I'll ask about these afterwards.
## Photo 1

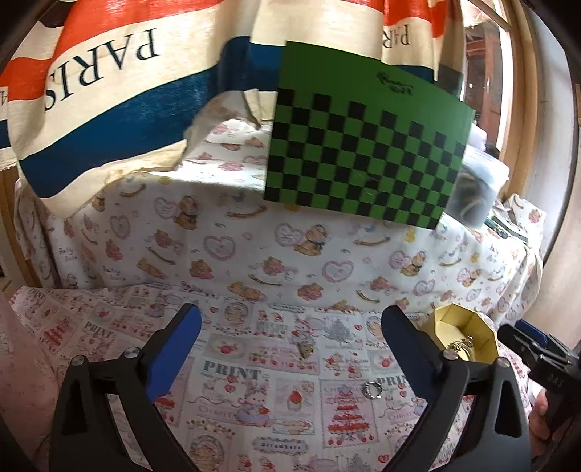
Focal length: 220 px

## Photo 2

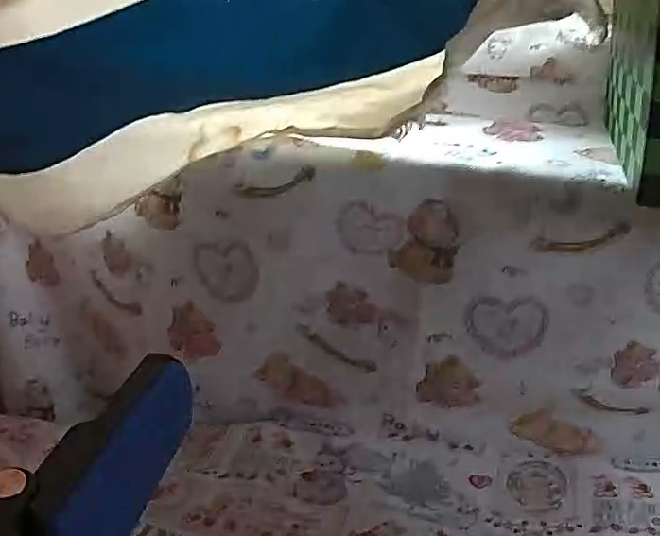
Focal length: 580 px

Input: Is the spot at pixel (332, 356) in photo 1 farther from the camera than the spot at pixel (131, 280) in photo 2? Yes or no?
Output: No.
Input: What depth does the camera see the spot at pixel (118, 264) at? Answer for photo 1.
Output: 23.9 cm.
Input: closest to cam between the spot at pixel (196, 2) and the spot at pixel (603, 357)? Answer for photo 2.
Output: The spot at pixel (196, 2).
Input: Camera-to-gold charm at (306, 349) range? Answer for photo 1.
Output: 21.7 cm.
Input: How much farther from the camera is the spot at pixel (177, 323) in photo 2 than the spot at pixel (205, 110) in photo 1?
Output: 16.4 cm.
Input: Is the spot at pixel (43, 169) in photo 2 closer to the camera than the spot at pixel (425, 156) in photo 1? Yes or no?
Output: No.
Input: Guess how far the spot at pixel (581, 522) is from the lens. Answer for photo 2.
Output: 21.9 cm.
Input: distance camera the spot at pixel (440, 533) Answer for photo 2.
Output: 22.5 cm.
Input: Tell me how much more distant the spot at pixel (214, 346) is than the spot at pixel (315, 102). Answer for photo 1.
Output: 6.3 cm.
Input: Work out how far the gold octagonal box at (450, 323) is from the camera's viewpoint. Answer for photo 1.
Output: 26.2 cm.
